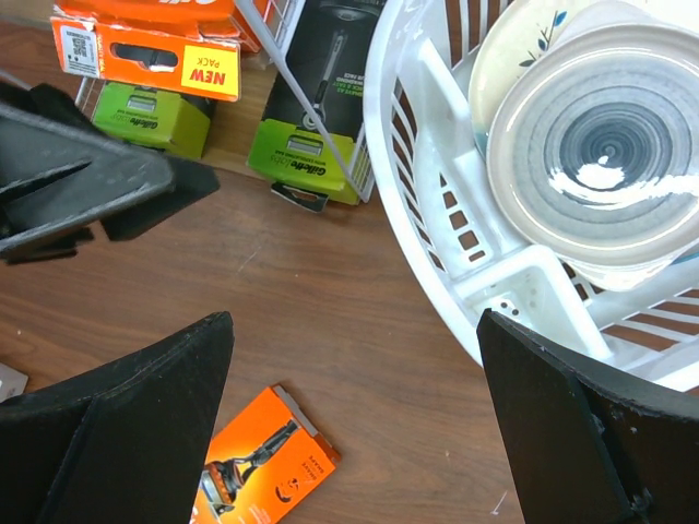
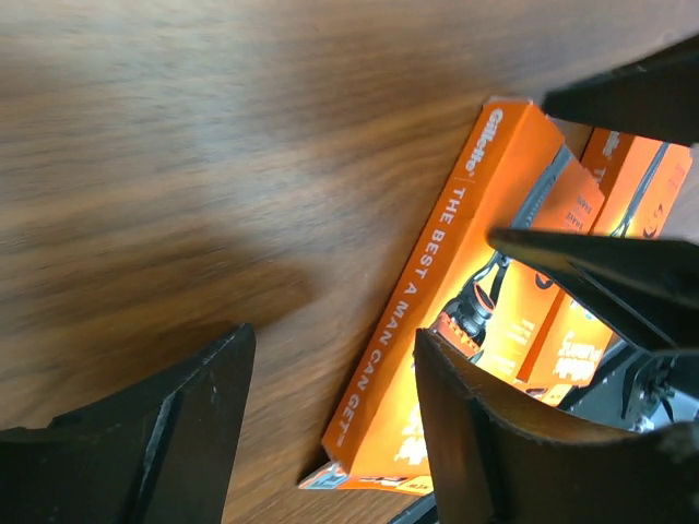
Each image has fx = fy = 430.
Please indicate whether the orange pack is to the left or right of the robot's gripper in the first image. left
